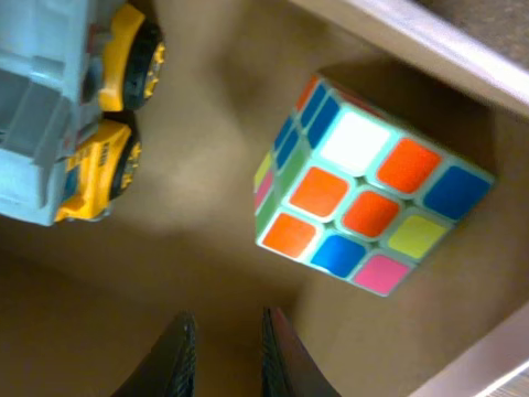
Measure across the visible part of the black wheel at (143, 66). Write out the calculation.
Actual size ≈ 3.1 cm
Opposite edges: (130, 109), (156, 26)
Size in the image = √((156 - 130)² + (109 - 26)²) = 87 px
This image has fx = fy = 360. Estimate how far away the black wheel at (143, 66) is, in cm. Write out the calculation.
Depth = focal length × actual size / size in the image = 360 × 3.1 / 87 = 12.8 cm
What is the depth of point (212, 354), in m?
0.216
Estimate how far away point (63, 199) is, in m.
0.122
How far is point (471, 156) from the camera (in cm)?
12.4
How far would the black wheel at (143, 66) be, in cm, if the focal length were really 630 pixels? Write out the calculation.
Depth = focal length × actual size / size in the image = 630 × 3.1 / 87 = 22.4 cm
